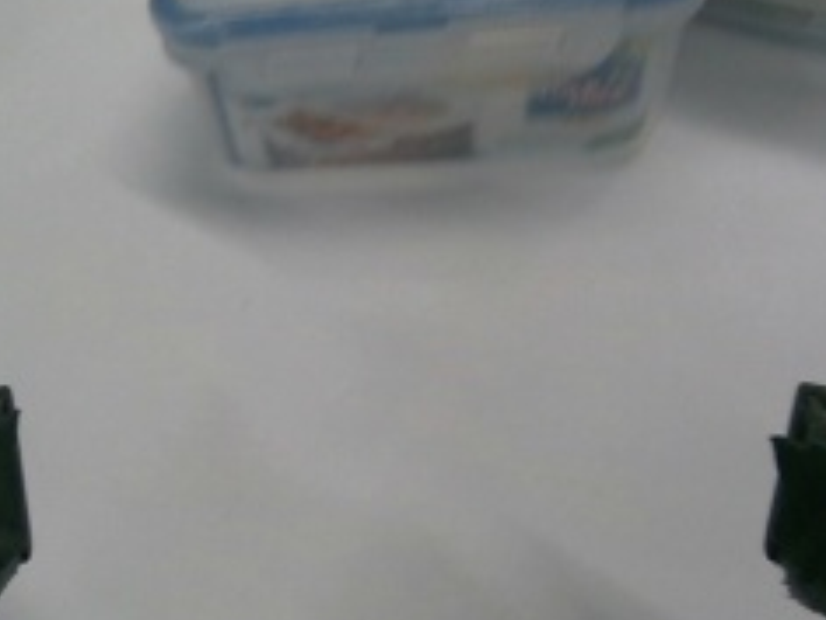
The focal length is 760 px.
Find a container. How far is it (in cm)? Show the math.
Location: (435, 54)
Endpoints: (183, 68), (670, 68)
Size in the image = 670 - 183 = 487 px
Real size ≈ 11.1 cm
Depth = focal length * real size / size in the image = 760 * 11.1 / 487 = 17.3 cm
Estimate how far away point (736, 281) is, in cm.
16.4
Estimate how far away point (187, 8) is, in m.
0.170
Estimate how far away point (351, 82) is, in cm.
17.2
